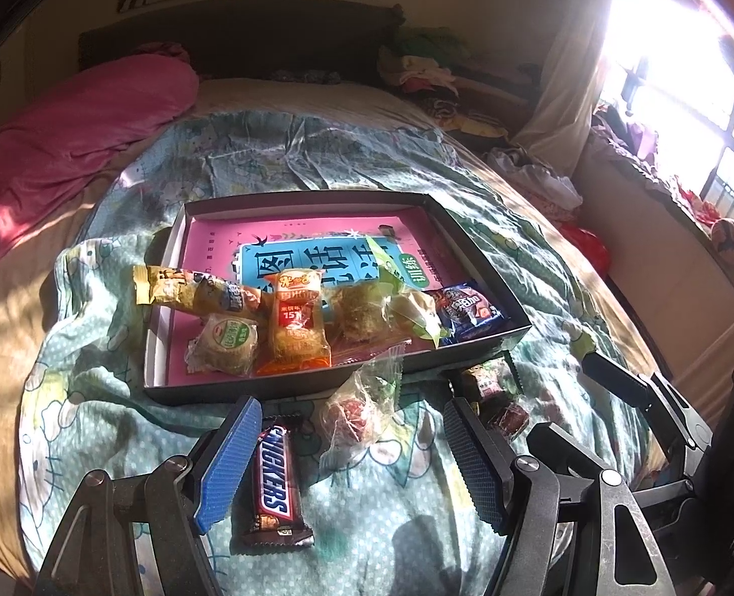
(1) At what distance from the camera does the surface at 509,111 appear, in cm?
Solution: 143.6 cm
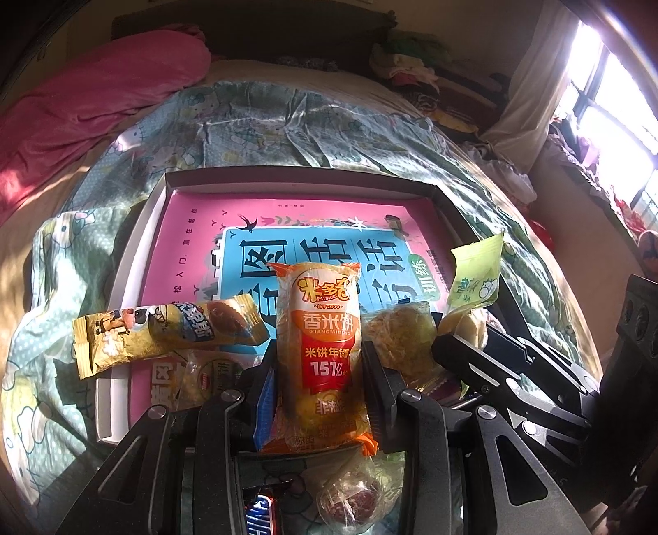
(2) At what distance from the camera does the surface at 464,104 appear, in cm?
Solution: 114.5 cm
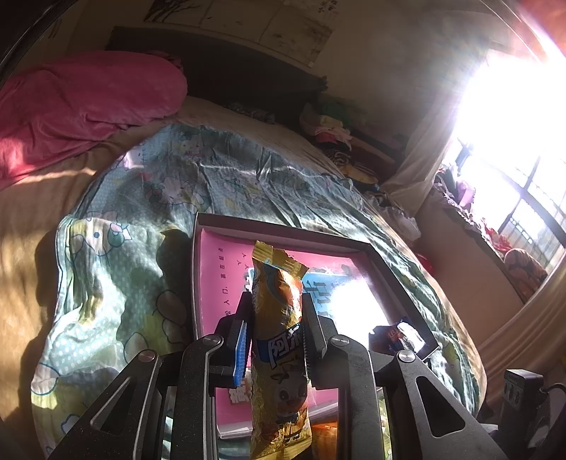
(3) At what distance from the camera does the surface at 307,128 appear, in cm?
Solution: 162.1 cm
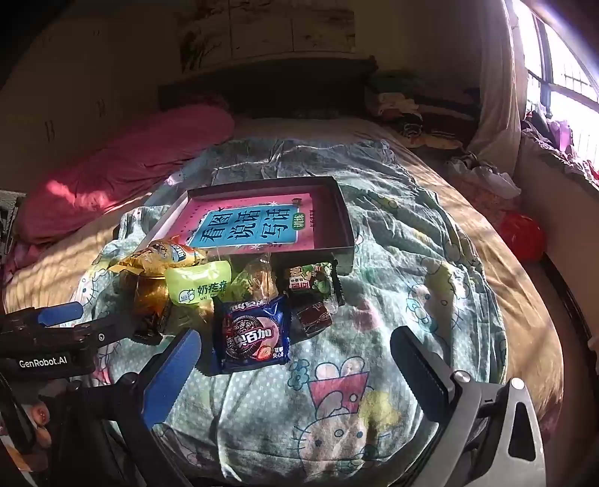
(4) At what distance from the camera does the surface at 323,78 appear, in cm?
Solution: 155.7 cm
